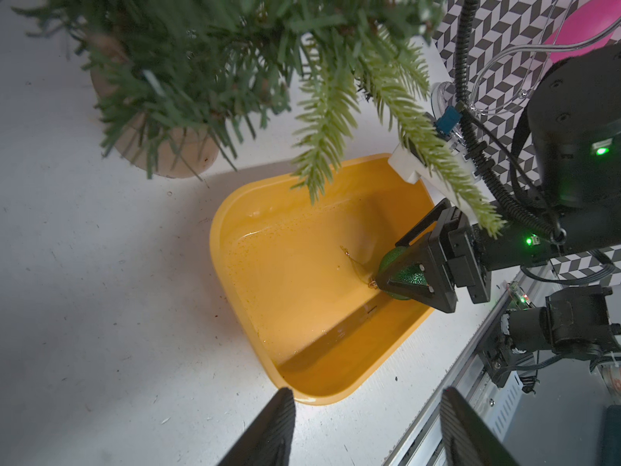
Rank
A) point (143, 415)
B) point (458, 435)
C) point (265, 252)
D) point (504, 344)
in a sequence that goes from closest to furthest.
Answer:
point (458, 435)
point (143, 415)
point (265, 252)
point (504, 344)

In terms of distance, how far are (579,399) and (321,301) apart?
2.076ft

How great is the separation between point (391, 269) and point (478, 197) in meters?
0.140

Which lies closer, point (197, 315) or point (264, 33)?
point (264, 33)

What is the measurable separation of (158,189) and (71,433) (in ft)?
0.526

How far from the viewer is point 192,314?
221 mm

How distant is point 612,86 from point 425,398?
1.044ft

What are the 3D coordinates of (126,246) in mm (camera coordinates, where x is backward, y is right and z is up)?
(-217, -134, -11)

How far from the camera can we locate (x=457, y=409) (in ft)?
0.222

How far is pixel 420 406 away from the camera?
0.948ft

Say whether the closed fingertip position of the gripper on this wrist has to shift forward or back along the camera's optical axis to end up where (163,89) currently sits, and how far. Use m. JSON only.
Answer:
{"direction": "back", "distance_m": 0.018}

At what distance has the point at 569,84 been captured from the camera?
12.1cm

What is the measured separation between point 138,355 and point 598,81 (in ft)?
1.035

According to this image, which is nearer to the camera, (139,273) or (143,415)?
(143,415)

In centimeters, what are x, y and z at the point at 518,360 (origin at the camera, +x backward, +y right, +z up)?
(-36.8, 33.6, -19.4)

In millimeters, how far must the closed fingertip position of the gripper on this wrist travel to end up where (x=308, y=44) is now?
109

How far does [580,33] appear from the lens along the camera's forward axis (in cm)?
39.3

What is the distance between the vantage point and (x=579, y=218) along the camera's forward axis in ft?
0.497

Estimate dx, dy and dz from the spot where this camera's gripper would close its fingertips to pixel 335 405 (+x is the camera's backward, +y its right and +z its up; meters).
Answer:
(-0.156, 0.011, -0.104)

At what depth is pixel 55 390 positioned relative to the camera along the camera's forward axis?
0.179 metres

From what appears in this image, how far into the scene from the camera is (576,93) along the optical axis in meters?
0.117

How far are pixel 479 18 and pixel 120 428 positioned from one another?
0.805 metres

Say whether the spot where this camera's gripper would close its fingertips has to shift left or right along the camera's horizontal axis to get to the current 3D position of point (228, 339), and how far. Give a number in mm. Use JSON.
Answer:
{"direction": "left", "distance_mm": 80}

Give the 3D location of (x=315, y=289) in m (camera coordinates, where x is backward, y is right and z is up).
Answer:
(-0.275, 0.008, -0.057)

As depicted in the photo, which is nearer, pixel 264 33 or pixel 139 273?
pixel 264 33

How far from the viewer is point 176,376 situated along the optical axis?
0.204m

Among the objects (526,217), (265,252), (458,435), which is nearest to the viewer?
(458,435)
